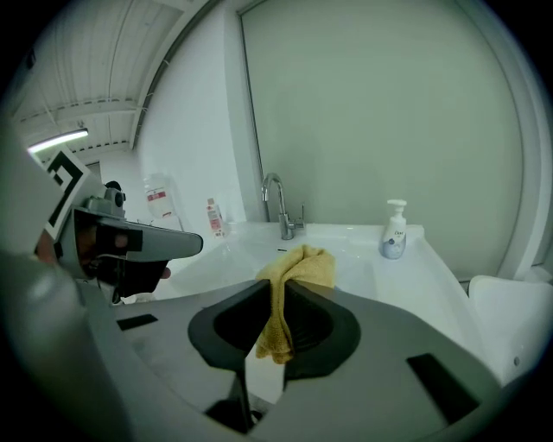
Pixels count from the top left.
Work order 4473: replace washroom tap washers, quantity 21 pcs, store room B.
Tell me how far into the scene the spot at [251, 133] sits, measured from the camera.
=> 68.7 centimetres
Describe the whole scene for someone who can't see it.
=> A wide-angle view from a gripper shows a yellow cloth held between its dark jaws in front of a white sink with a shiny tap. A white pump bottle stands on the right side of the sink, and a smaller bottle with a reddish label stands on the left. Behind the sink is a large pale greenish panel, and another gripper-like device is visible at the left.
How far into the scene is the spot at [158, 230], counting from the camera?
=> 9.5 centimetres
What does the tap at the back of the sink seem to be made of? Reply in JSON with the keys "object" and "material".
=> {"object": "tap", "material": "metal"}
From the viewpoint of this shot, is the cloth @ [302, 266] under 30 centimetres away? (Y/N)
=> Y
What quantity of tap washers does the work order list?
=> 21 pcs
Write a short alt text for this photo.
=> Gripper holding a yellow cloth at a white sink
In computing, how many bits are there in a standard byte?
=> Eight bits
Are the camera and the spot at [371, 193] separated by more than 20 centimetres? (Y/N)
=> Y
